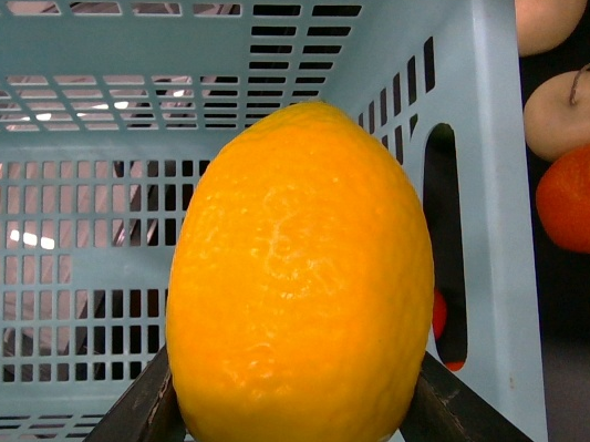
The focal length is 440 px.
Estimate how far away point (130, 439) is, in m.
0.067
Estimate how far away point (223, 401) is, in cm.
7.1
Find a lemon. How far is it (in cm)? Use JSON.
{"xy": [301, 295], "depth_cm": 6.9}
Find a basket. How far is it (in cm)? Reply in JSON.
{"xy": [473, 205], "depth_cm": 17.6}
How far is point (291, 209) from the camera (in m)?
0.073
